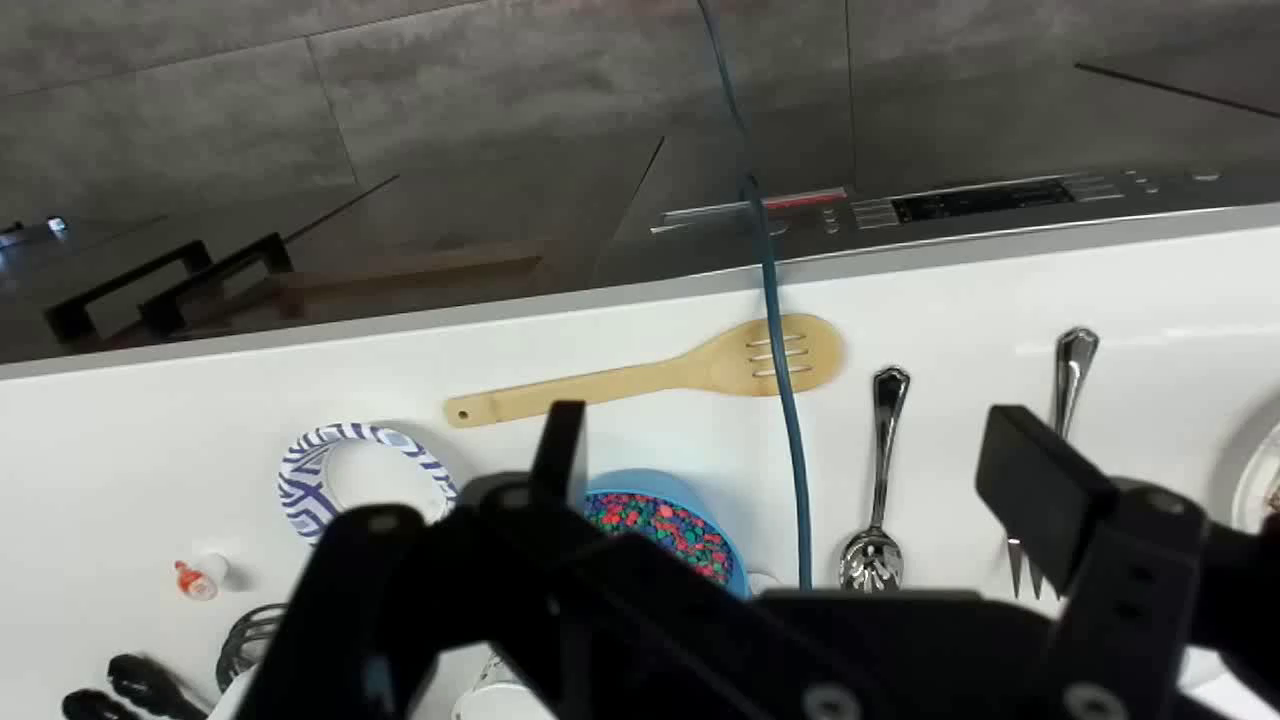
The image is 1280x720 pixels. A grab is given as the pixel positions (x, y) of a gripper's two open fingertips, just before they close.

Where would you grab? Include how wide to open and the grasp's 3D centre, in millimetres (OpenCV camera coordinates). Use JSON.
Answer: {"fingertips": [[291, 414], [346, 472]], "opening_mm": 63, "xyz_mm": [-260, 65, 586]}

